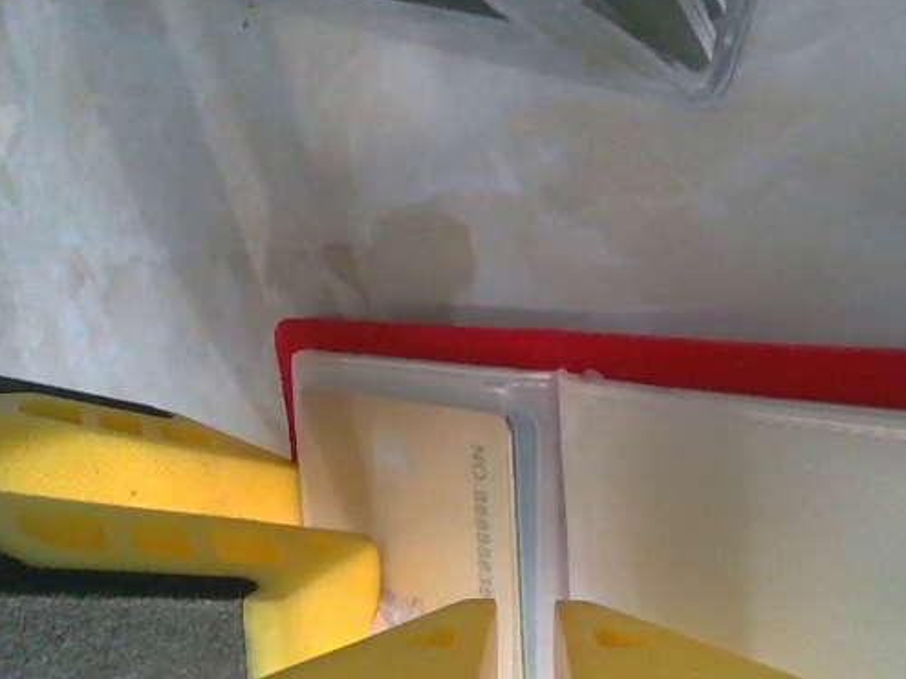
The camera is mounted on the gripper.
gripper-frame offset to the tucked card seen at [423, 467] ... 2 centimeters left, then 1 centimeter up, then 3 centimeters forward.
